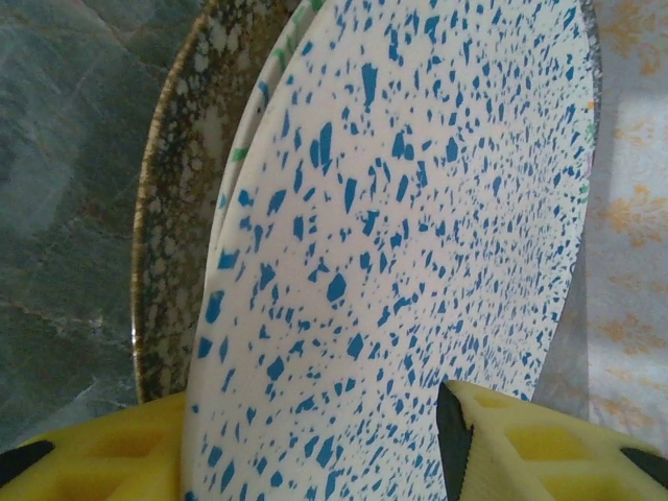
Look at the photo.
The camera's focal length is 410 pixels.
How far is the gold-brown speckled plate at (x=172, y=240) located from the spot at pixel (x=499, y=209)?
A: 31.5 centimetres B: 13.8 centimetres C: 20.9 centimetres D: 47.5 centimetres
-> B
What's the depth to the gold-brown speckled plate at (x=172, y=240)?
A: 8.7 centimetres B: 14.7 centimetres
-> A
how about the spot at pixel (x=78, y=236), is it farther than 5 centimetres from the camera
A: Yes B: No
-> A
Compare the depth of the top plate at (x=419, y=209) and the spot at pixel (x=499, y=209). Which is farther?
A: the top plate at (x=419, y=209) B: the spot at pixel (x=499, y=209)
-> B
Which is the more distant of the spot at pixel (x=568, y=351) and the spot at pixel (x=580, y=158)?
A: the spot at pixel (x=580, y=158) B: the spot at pixel (x=568, y=351)
-> B
I'd like the distance from the camera to the spot at pixel (x=101, y=129).
A: 5.3 centimetres B: 8.8 centimetres
-> B
Tell me the distance between the top plate at (x=419, y=209) and the spot at pixel (x=580, y=158).
A: 29.0 centimetres B: 103.7 centimetres C: 54.9 centimetres D: 15.4 centimetres
-> D
